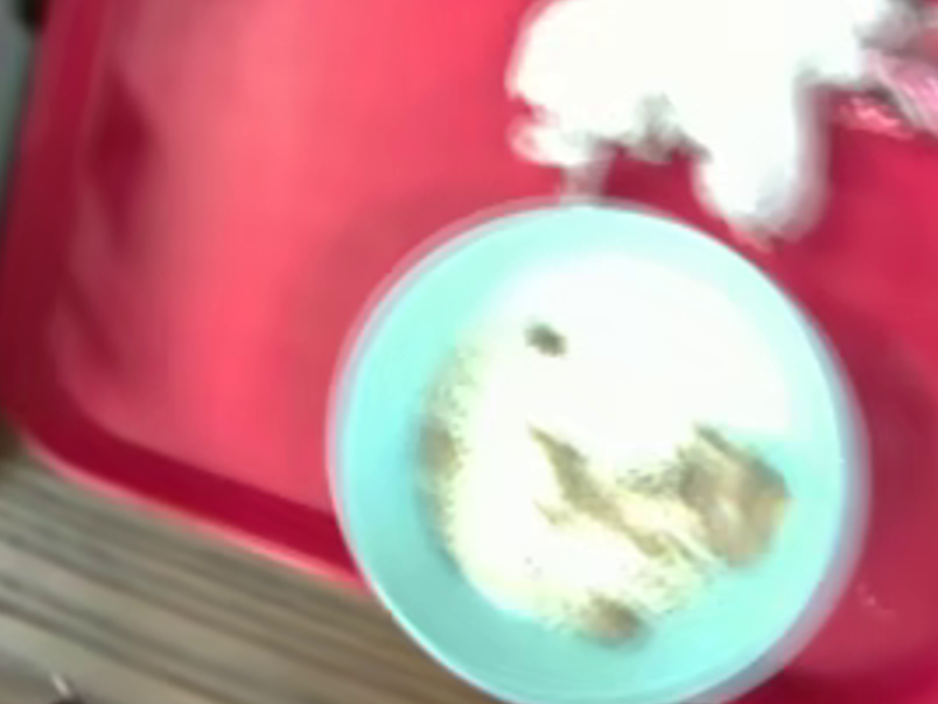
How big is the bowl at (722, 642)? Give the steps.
Physical span ≈ 14.1 cm
Edge pixels: (352, 340), (840, 585)
Apparent span = √((840 − 352)² + (585 − 340)²) = 546 px
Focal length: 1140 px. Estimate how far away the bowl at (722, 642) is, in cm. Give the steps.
Depth = focal length × physical span / apparent span = 1140 × 14.1 / 546 = 29.4 cm
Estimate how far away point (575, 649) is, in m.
0.303
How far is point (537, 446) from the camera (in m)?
0.304
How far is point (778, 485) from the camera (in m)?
0.288
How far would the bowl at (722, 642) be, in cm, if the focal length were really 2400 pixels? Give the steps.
Depth = focal length × physical span / apparent span = 2400 × 14.1 / 546 = 62.0 cm
